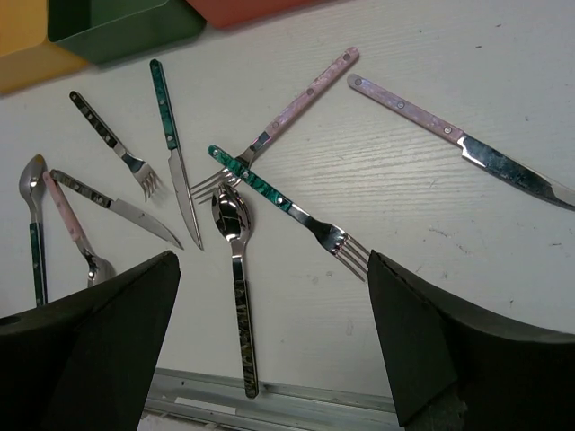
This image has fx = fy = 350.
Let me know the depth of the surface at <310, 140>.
343 mm
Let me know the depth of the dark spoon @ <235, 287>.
351 mm
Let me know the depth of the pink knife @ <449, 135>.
296 mm
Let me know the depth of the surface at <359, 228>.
319 mm
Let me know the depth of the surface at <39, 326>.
71 mm
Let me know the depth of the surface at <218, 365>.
362 mm
